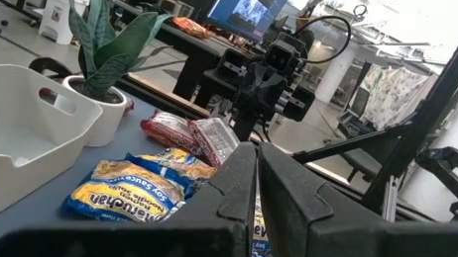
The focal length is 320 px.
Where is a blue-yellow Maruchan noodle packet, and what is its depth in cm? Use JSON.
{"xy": [122, 194], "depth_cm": 35.8}
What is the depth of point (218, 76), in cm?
62.7
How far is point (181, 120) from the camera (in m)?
0.645
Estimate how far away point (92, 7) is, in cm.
48.1
